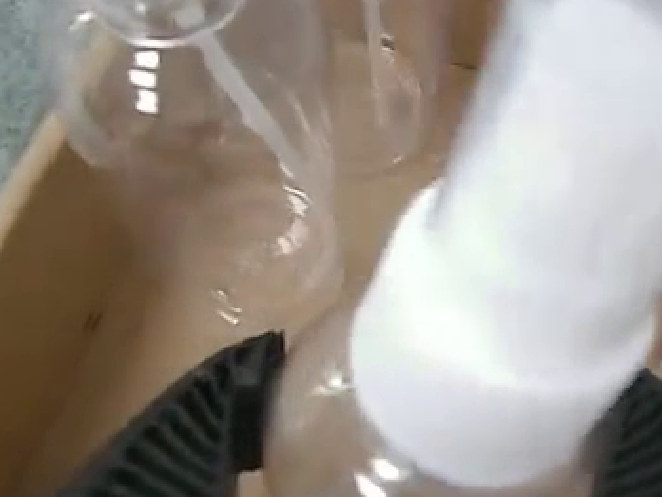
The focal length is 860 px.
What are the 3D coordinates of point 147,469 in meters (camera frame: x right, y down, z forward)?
(-0.021, 0.026, 0.103)

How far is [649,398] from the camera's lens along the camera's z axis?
112 millimetres

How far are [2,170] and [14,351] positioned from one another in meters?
0.062

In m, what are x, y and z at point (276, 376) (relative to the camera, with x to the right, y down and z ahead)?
(-0.007, 0.018, 0.121)

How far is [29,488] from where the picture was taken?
204 mm

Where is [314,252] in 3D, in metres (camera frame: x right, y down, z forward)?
(-0.004, 0.001, 0.202)

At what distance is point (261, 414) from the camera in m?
0.119

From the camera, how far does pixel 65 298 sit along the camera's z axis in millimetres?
199

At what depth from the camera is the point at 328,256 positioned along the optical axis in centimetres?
21.1

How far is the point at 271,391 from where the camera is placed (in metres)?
0.119

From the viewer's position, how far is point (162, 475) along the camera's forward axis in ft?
0.336

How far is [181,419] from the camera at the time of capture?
112 mm

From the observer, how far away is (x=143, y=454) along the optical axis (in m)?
0.105
